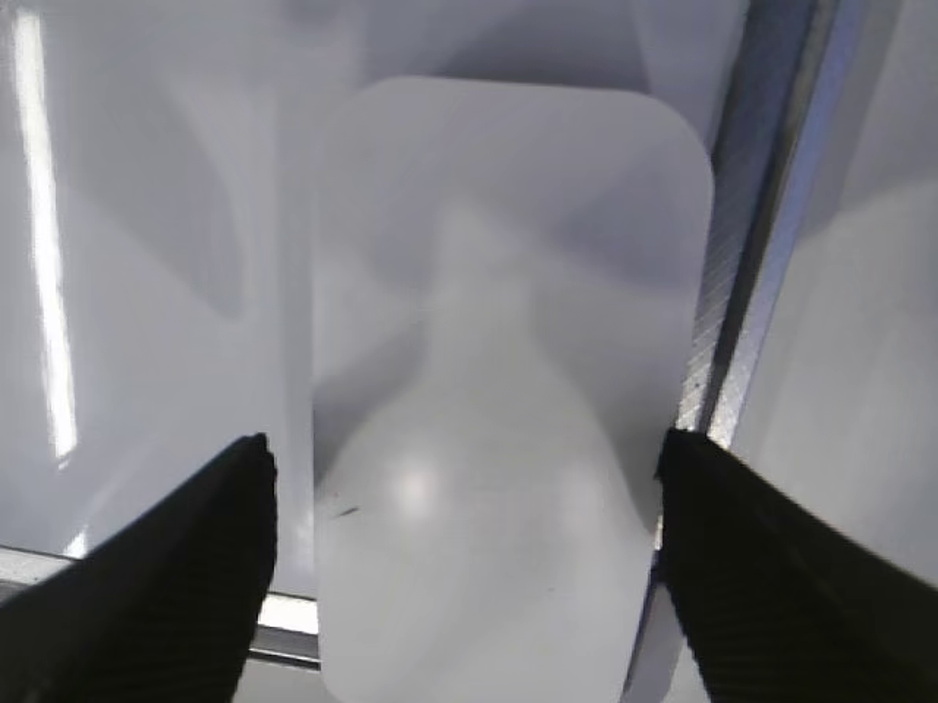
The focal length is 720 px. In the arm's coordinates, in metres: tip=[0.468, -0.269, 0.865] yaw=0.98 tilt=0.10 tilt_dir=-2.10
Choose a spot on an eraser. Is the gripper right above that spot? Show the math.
Eraser: pixel (506, 397)
Spot straight below the gripper: (469, 446)
Offset right in the picture ≈ 0.006 m
Offset up in the picture ≈ 0.010 m
Picture right, in the arm's axes = (cos(yaw), sin(yaw)) = (cos(0.98), sin(0.98)) = (0.557, 0.830)
Picture up, in the arm's axes = (-sin(yaw), cos(yaw)) = (-0.830, 0.557)
Move = offset right × picture right + offset up × picture up = 0.006 × (0.557, 0.830) + 0.010 × (-0.830, 0.557) = (-0.005, 0.011) m
Goal = tip + move = (0.468, -0.269) + (-0.005, 0.011) = (0.463, -0.258) m
Length of the move = √((-0.005)² + 0.011²) = 0.012 m
Lined up (within 0.02 m)? 0.012 < 0.02, so yes
